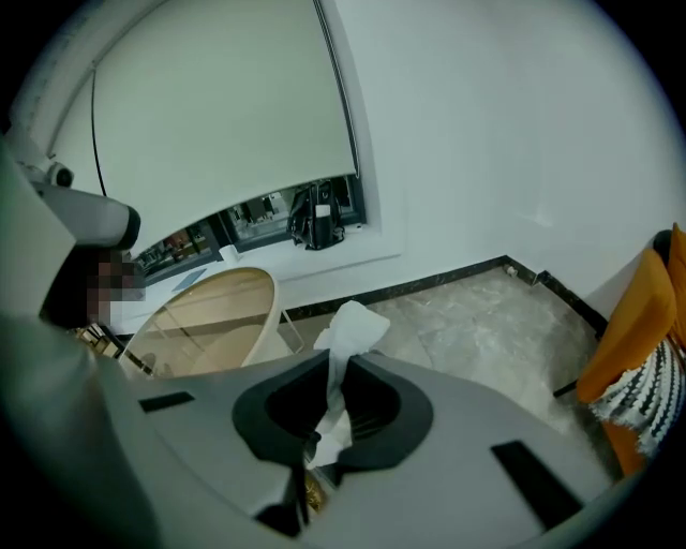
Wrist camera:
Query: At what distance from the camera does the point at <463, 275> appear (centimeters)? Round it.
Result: Seen from the camera, the point at <463, 275> lies at a depth of 89 cm.
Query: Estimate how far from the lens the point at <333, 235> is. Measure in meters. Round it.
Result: The point at <333, 235> is at a depth of 0.72 m.
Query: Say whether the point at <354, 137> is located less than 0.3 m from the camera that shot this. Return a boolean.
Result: False
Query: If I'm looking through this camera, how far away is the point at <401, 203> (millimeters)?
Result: Looking through the camera, the point at <401, 203> is about 630 mm away.
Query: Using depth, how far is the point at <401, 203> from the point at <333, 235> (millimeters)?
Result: Going straight from the point at <401, 203> to the point at <333, 235> covers 325 mm.
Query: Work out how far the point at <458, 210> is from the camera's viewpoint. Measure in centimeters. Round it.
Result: The distance between the lens and the point at <458, 210> is 68 cm.
